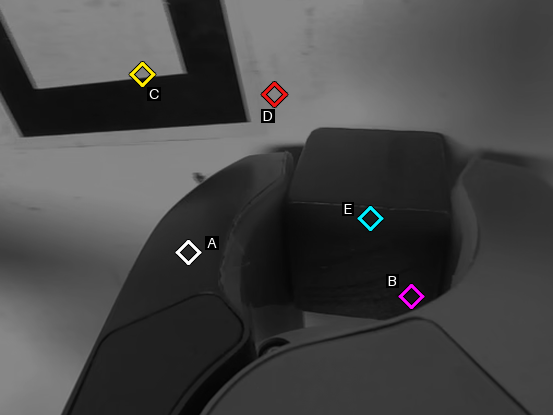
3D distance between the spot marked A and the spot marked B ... 6.4 cm
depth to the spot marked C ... 14.3 cm
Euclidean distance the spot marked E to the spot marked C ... 9.2 cm
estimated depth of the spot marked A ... 8.6 cm
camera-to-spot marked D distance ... 13.6 cm
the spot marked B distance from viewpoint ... 11.6 cm
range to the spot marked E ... 10.5 cm
